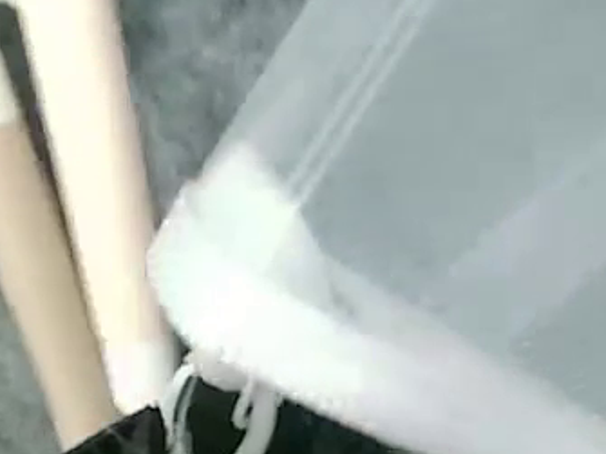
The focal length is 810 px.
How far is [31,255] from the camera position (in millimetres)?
116

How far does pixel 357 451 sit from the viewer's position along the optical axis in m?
0.119

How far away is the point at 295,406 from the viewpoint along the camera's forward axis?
0.408 feet

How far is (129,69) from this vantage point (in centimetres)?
11.8

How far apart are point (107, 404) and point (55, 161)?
0.127 ft

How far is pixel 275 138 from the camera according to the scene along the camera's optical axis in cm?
12.2

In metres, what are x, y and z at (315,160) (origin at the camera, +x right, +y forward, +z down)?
(0.002, 0.123, -0.010)

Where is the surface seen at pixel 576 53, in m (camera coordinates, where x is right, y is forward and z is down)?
(0.038, 0.123, -0.024)

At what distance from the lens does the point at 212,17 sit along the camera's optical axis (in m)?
0.117

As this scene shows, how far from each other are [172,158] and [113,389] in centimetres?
3.7

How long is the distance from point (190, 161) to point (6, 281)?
0.033 metres

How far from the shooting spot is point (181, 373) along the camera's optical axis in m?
0.122

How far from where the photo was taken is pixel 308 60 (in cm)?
12.0

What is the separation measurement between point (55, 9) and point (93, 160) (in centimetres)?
2.0

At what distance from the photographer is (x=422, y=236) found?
12.8cm

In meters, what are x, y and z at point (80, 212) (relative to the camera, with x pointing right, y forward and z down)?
(-0.031, 0.114, -0.002)

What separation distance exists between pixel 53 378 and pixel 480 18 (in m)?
0.082

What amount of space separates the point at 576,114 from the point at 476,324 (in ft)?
0.114
